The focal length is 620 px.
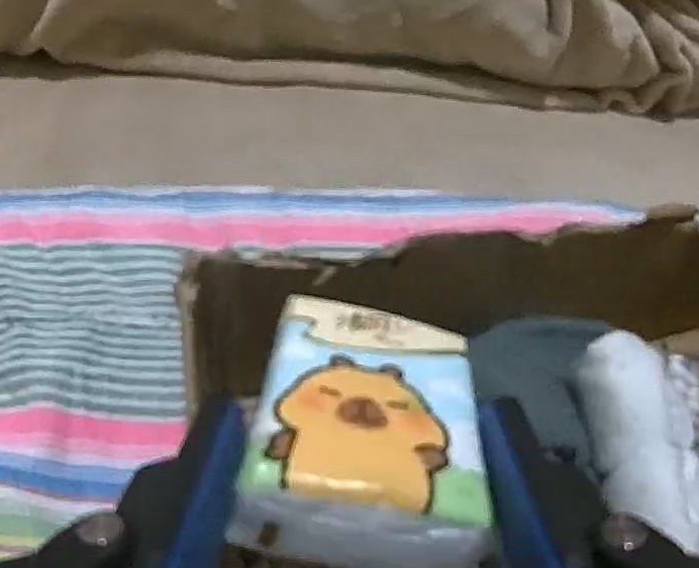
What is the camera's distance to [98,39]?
1.108 ft

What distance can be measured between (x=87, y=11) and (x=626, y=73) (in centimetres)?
39.2

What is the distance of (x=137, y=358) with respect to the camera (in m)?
0.206

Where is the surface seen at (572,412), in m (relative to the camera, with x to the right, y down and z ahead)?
(0.069, 0.040, 0.180)

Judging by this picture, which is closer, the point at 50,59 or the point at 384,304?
the point at 384,304

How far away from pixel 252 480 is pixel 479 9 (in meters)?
0.352

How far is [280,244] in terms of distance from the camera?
0.240m

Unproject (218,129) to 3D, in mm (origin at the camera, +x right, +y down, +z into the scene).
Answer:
(-75, -88, 341)

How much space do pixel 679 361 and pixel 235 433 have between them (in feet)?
0.556

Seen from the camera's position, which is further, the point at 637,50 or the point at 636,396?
the point at 637,50

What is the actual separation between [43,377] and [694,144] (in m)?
0.500

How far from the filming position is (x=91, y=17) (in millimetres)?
322

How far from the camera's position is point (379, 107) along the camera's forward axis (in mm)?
384

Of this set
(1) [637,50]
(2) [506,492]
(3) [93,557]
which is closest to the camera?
(3) [93,557]

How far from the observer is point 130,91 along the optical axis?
34.8cm

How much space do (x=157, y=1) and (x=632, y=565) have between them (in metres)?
0.361

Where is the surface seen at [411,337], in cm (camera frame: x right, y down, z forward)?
(1.4, 1.2, 13.9)

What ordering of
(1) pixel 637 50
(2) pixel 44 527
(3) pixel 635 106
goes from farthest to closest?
(3) pixel 635 106
(1) pixel 637 50
(2) pixel 44 527

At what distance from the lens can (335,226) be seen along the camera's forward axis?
252 mm

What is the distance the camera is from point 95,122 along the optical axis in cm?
32.6

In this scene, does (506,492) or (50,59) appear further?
(50,59)

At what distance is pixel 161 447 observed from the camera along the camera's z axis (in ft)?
0.632

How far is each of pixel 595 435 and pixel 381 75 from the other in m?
0.287
